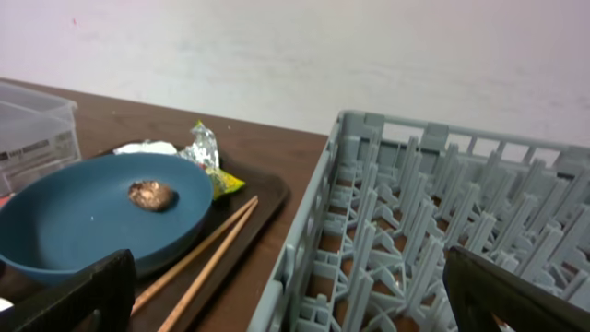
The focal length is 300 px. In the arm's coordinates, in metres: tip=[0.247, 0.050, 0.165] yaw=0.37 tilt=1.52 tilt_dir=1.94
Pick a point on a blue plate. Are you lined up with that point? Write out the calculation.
Blue plate: pixel (72, 219)
Going straight down, the gripper lands: below the picture
Gap right in the picture ≈ -0.244 m
Gap up in the picture ≈ 0.202 m
Picture right, in the arm's axes = (cos(yaw), sin(yaw)) = (cos(0.37), sin(0.37)) = (0.932, 0.362)
Picture up, in the arm's axes = (-sin(yaw), cos(yaw)) = (-0.362, 0.932)
Move = gap right × picture right + gap up × picture up = -0.244 × (0.932, 0.362) + 0.202 × (-0.362, 0.932) = (-0.301, 0.100) m
Target = tip + move = (0.247, 0.050) + (-0.301, 0.100) = (-0.054, 0.150) m
Length of the move = √((-0.301)² + 0.100²) = 0.317 m
Lined up (within 0.02 m)? 0.317 ≥ 0.02, so no
